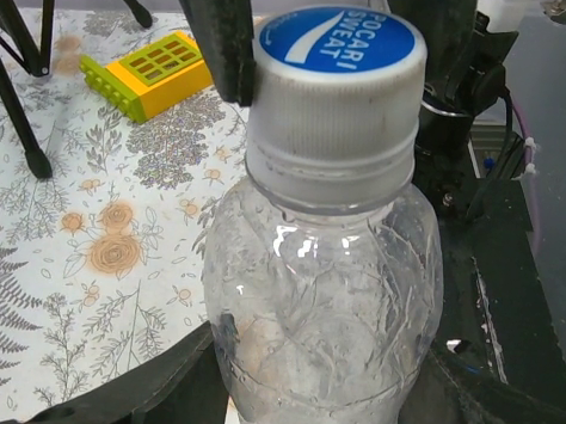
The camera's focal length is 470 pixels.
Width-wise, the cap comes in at 2.6cm.
